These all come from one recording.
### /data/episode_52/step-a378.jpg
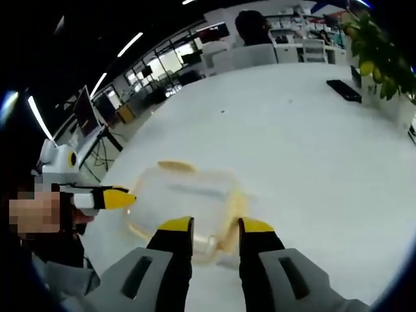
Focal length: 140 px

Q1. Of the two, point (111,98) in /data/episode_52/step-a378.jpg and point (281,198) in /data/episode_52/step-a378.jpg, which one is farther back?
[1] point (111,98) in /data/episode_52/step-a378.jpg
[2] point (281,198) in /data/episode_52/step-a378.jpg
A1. [1]

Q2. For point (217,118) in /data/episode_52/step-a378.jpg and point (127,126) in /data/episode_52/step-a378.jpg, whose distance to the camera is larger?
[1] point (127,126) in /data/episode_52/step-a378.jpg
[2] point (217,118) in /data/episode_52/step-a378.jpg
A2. [1]

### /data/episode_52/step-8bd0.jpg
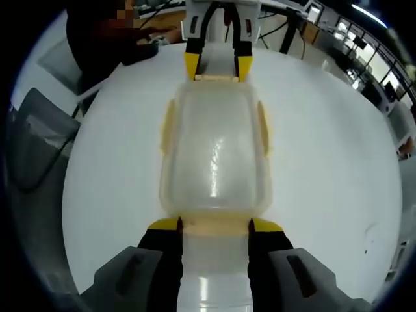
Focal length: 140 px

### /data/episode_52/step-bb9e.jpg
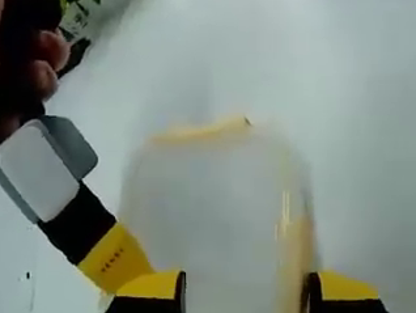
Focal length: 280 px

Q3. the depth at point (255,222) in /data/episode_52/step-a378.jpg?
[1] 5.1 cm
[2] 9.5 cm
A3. [2]

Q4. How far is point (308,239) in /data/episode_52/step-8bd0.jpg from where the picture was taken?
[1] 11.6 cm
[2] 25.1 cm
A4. [1]

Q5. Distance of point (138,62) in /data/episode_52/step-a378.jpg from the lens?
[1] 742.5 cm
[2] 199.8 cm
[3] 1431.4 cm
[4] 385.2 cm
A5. [4]

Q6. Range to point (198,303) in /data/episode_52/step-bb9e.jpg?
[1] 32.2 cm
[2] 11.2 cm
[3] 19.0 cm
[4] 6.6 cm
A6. [3]

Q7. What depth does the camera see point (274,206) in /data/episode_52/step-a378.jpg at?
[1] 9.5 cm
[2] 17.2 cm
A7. [2]

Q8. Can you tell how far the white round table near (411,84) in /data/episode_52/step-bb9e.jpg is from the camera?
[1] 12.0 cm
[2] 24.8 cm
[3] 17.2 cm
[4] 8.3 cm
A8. [3]

